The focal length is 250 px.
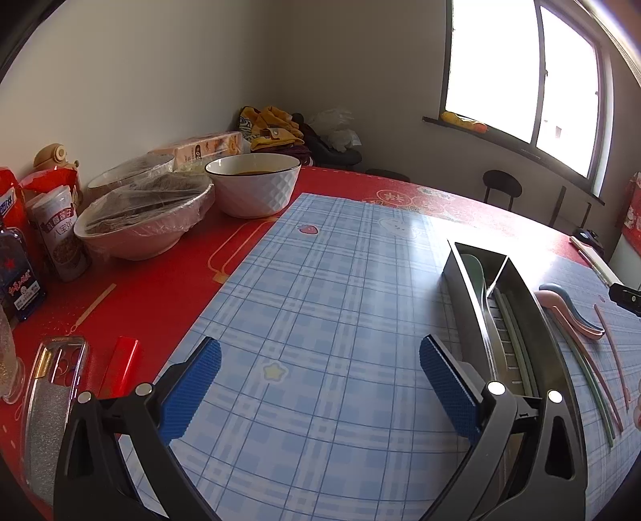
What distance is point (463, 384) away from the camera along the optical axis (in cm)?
6.8

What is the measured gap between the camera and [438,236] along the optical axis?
343 millimetres

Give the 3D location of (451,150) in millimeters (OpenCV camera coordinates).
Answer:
(691, -602, 1043)

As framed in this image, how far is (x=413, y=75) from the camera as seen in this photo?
886mm

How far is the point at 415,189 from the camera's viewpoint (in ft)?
1.738

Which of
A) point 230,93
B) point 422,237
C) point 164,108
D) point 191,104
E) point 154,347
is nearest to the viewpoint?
point 154,347

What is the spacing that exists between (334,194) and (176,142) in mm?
463

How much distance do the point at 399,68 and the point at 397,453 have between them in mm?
1388

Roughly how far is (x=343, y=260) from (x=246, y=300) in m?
0.115

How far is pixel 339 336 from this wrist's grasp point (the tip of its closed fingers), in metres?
0.066

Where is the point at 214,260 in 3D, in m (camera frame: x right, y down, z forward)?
(-0.117, -0.007, 0.260)

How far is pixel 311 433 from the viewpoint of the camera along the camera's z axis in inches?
4.95

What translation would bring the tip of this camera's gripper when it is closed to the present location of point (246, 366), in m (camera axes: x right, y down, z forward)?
(-0.051, 0.037, 0.030)

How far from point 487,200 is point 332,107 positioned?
95.6 cm

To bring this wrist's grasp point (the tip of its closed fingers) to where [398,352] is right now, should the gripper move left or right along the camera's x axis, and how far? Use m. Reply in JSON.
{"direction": "right", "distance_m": 0.063}

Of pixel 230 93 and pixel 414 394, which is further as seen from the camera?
pixel 230 93

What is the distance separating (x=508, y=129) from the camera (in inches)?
38.06

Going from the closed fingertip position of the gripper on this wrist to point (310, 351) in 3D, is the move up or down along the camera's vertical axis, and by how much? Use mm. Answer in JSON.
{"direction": "down", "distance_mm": 29}

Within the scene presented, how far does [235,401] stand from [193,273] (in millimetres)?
152

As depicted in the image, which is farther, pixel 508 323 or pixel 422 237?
pixel 422 237

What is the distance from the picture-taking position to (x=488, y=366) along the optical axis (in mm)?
125

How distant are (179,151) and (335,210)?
387 mm

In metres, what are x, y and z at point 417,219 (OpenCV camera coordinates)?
(0.165, -0.079, 0.386)

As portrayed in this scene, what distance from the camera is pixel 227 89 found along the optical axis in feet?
2.240

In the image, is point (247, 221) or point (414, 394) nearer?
point (414, 394)

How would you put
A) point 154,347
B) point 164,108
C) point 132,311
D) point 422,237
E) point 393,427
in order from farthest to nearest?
1. point 164,108
2. point 422,237
3. point 132,311
4. point 154,347
5. point 393,427

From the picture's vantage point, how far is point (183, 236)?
0.298 meters
